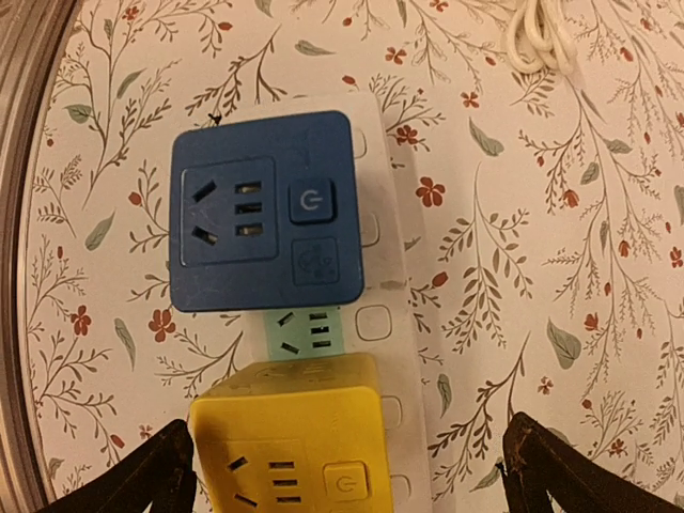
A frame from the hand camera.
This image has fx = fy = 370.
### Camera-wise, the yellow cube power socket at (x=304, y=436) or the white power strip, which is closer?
yellow cube power socket

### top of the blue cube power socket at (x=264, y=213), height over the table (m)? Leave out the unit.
0.092

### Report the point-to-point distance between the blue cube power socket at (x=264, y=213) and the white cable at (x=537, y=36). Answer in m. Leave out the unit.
0.206

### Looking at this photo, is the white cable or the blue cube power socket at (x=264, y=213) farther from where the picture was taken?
white cable

